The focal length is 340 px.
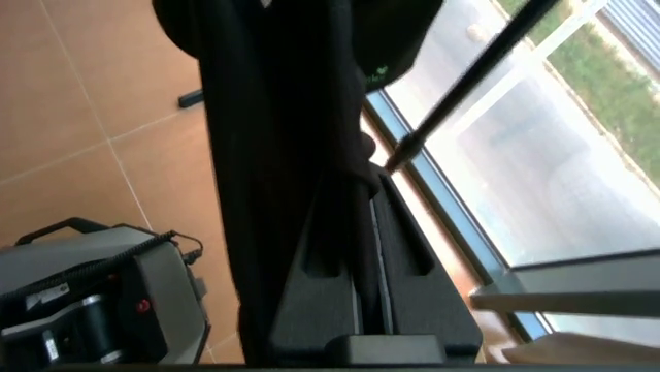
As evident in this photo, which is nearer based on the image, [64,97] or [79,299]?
[79,299]

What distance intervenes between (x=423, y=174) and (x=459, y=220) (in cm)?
22.9

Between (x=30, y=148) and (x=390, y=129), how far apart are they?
1.299 meters

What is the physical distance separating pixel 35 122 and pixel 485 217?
5.466ft

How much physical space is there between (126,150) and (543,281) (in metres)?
1.430

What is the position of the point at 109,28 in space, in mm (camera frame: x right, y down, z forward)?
(-865, -641, 1325)

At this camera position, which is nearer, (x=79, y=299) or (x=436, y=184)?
(x=79, y=299)

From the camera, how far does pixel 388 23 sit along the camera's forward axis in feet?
1.807

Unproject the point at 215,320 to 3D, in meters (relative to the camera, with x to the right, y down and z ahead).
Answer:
(-0.354, 0.432, 1.070)

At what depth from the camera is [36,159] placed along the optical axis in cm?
110.3

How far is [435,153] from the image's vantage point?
54.28 inches

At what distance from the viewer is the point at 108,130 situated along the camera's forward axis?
46.71 inches

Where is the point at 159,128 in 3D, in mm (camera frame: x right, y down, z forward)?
(-613, -217, 1229)

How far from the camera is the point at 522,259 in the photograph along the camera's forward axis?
1.190 m

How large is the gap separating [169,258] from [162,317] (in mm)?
145

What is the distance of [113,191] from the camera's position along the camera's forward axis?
112.4 centimetres

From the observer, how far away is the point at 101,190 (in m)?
1.116

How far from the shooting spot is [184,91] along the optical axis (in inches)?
51.10

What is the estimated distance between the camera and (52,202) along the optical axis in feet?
3.521

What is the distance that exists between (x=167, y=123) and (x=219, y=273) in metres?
0.591

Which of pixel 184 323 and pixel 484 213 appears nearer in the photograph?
pixel 184 323
